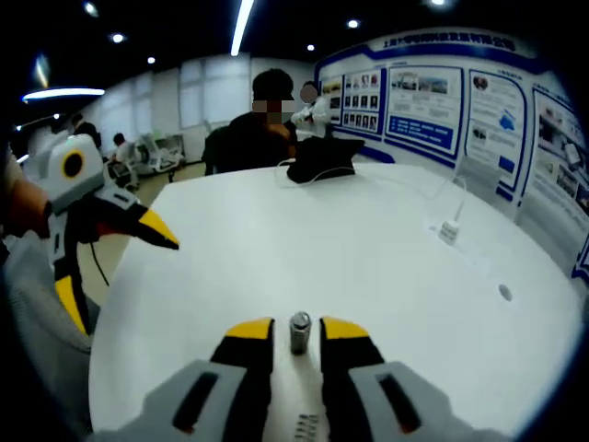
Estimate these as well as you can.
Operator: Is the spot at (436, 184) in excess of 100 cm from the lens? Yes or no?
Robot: no
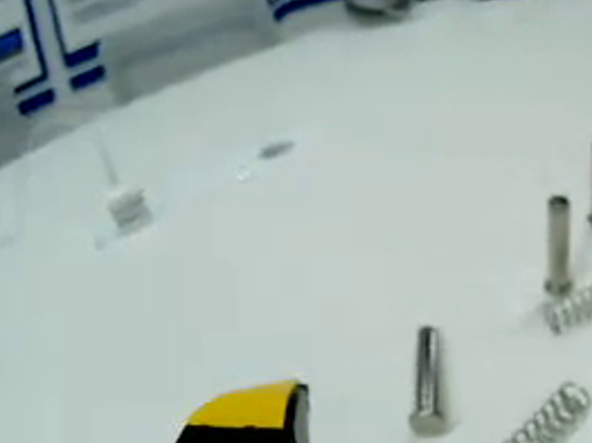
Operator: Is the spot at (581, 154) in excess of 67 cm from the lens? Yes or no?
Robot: no
